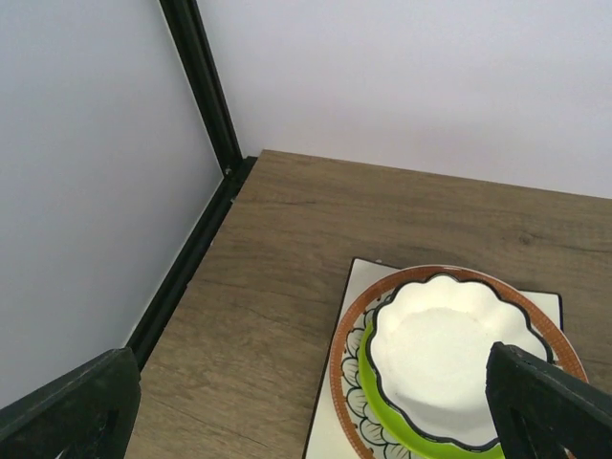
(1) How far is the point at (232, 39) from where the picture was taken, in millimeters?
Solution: About 453 millimeters from the camera.
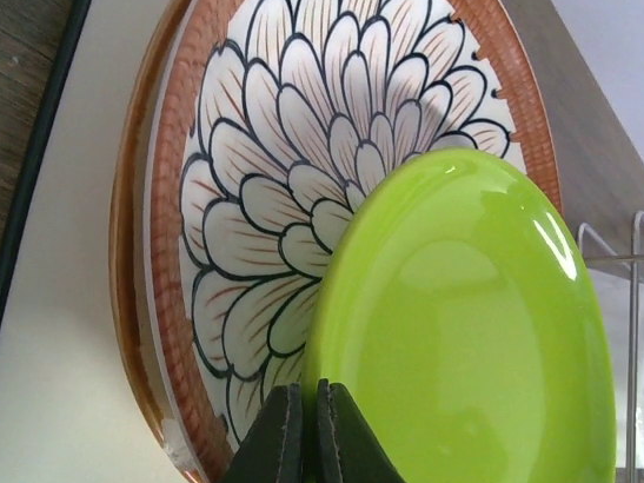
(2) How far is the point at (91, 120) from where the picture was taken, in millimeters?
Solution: About 108 millimeters from the camera.
